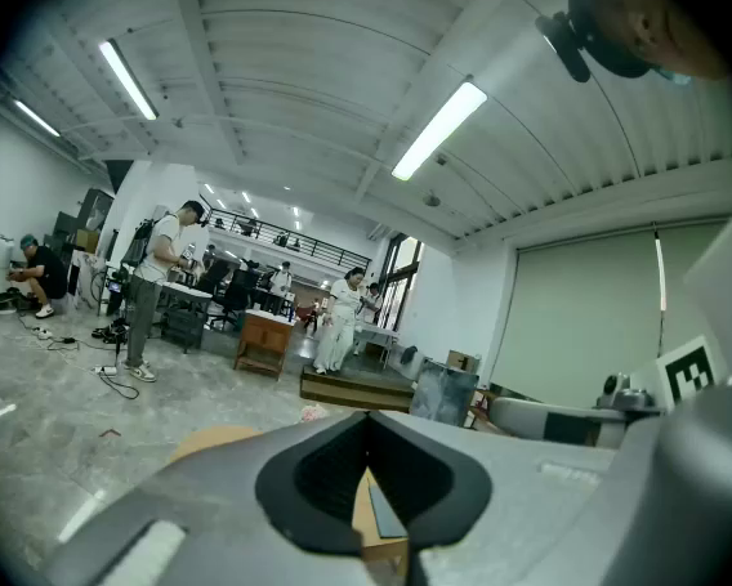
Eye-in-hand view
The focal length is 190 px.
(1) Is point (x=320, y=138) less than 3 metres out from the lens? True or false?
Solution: true
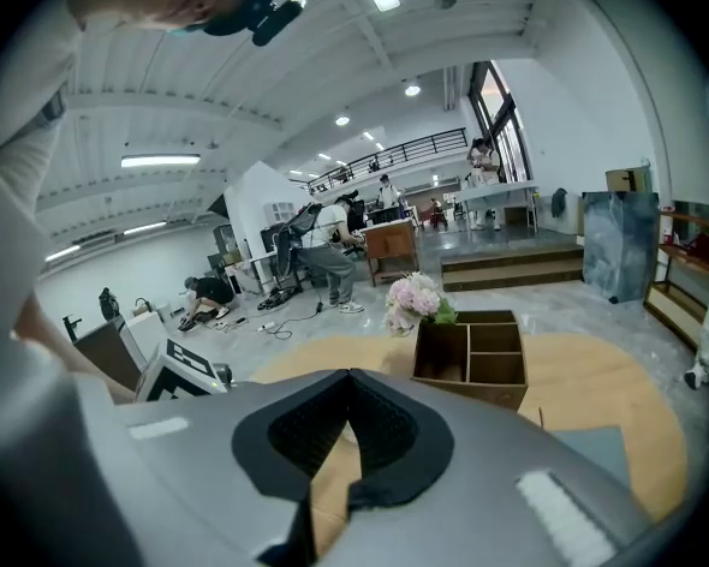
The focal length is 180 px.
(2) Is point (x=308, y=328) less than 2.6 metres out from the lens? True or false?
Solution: true
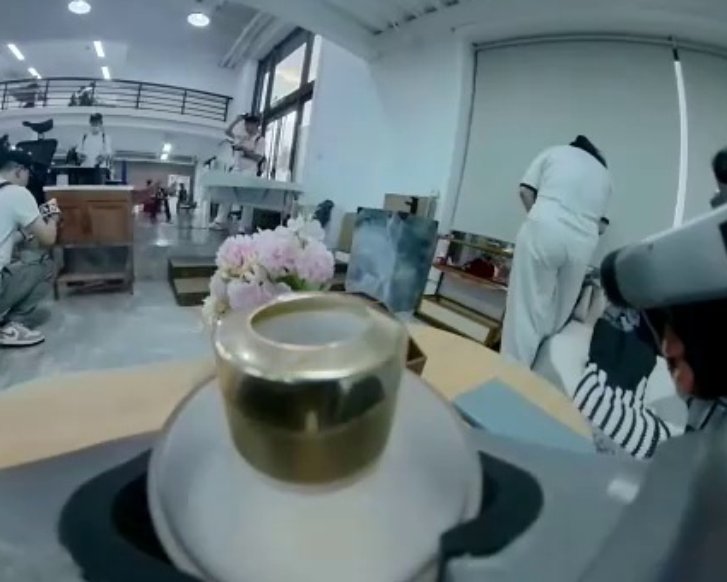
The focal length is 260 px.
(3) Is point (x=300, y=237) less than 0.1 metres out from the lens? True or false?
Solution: false
